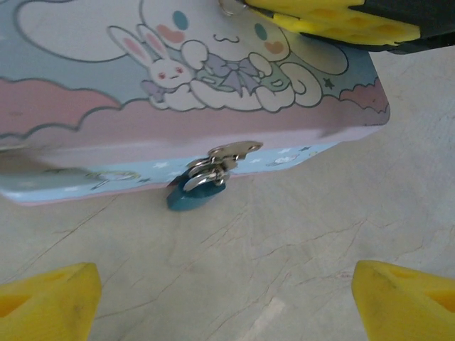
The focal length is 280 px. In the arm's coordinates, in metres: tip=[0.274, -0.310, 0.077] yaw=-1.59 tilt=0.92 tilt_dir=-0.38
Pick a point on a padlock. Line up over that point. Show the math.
Padlock: at (195, 193)
Going straight down, the gripper lands at: (176, 280)
Offset right in the picture ≈ -0.002 m
Offset up in the picture ≈ 0.037 m
Picture right, in the arm's axes = (cos(yaw), sin(yaw)) = (cos(-1.59), sin(-1.59)) = (-0.019, -1.000)
Picture up, in the arm's axes = (-sin(yaw), cos(yaw)) = (1.000, -0.019)
Move = offset right · picture right + offset up · picture up = -0.002 · (-0.019, -1.000) + 0.037 · (1.000, -0.019) = (0.037, 0.001) m
New position = tip + move = (0.274, -0.310) + (0.037, 0.001) = (0.311, -0.309) m
Length of the move = √(0.037² + 0.001²) = 0.037 m
Lined up already (within 0.02 m)? 0.037 ≥ 0.02, so no
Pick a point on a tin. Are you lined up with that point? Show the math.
Tin: at (78, 121)
Going straight down, the gripper lands at: (176, 280)
Offset right in the picture ≈ -0.051 m
Offset up in the picture ≈ 0.038 m
Picture right, in the arm's axes = (cos(yaw), sin(yaw)) = (cos(-1.59), sin(-1.59)) = (-0.019, -1.000)
Picture up, in the arm's axes = (-sin(yaw), cos(yaw)) = (1.000, -0.019)
Move = offset right · picture right + offset up · picture up = -0.051 · (-0.019, -1.000) + 0.038 · (1.000, -0.019) = (0.039, 0.050) m
New position = tip + move = (0.274, -0.310) + (0.039, 0.050) = (0.313, -0.260) m
Length of the move = √(0.039² + 0.050²) = 0.063 m
Lined up (within 0.02 m)? 0.063 ≥ 0.02, so no
